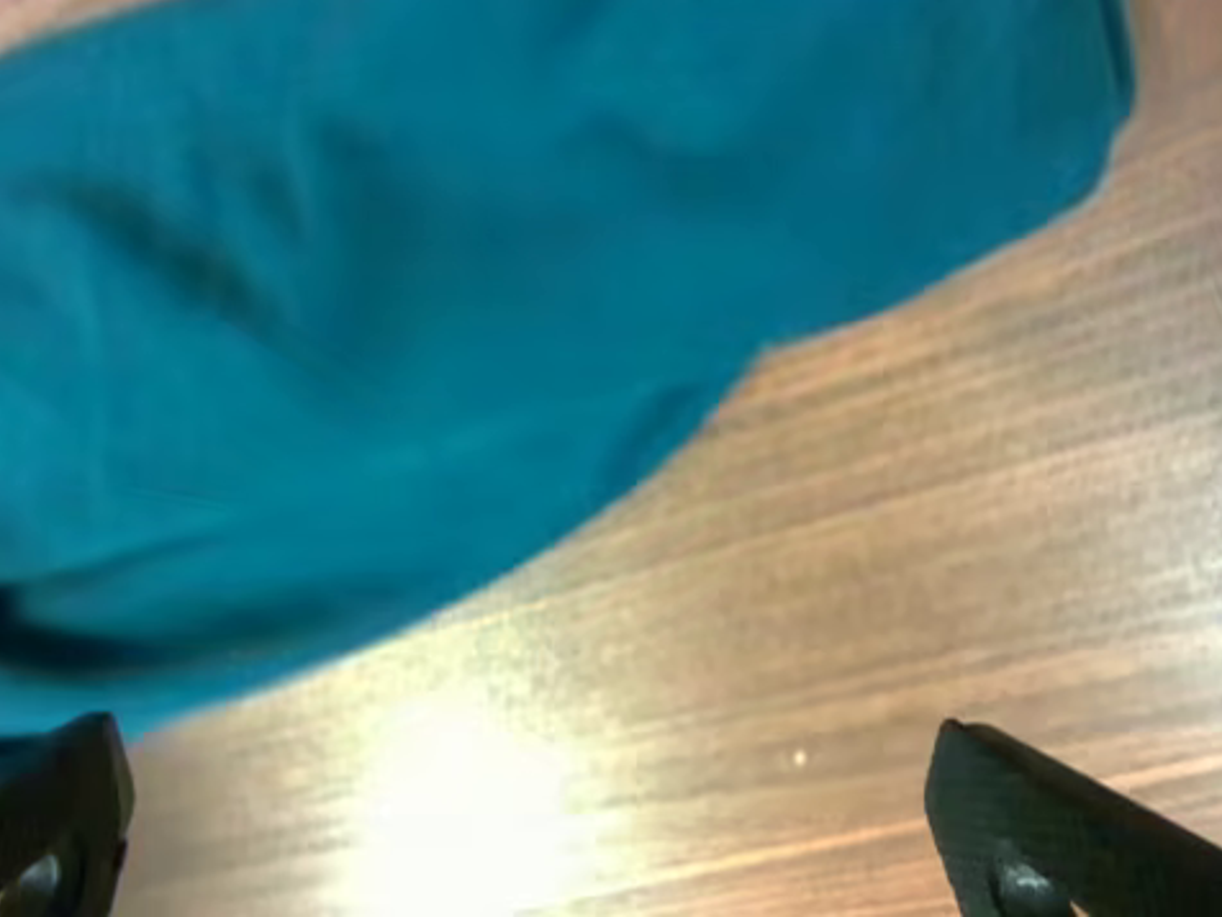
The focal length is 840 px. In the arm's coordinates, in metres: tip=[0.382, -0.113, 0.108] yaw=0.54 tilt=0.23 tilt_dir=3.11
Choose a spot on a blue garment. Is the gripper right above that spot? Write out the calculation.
Blue garment: pixel (255, 301)
Where the gripper would land: (642, 453)
Error right in the image ≈ -0.100 m
Error up in the image ≈ 0.034 m
Image right, in the arm's axes = (cos(yaw), sin(yaw)) = (cos(0.54), sin(0.54)) = (0.858, 0.514)
Image up, in the arm's axes = (-sin(yaw), cos(yaw)) = (-0.514, 0.858)
Move = error right × image right + error up × image up = -0.100 × (0.858, 0.514) + 0.034 × (-0.514, 0.858) = (-0.103, -0.022) m
Goal = tip + move = (0.382, -0.113) + (-0.103, -0.022) = (0.279, -0.135) m
Length of the move = √((-0.103)² + (-0.022)²) = 0.105 m
Lined up (within 0.02 m)? 0.105 ≥ 0.02, so no
